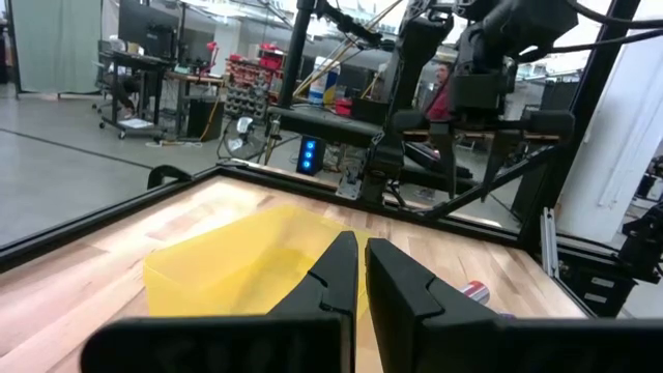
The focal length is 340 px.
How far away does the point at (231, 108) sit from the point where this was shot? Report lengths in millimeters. 3743 mm.
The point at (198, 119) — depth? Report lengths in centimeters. 376.8 cm.
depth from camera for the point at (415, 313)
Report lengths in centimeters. 6.2 cm.
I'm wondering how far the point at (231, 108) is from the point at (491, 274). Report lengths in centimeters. 355.5 cm.
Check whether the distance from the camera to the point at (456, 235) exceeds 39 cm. Yes.
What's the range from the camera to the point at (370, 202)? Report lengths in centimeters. 90.9 cm.
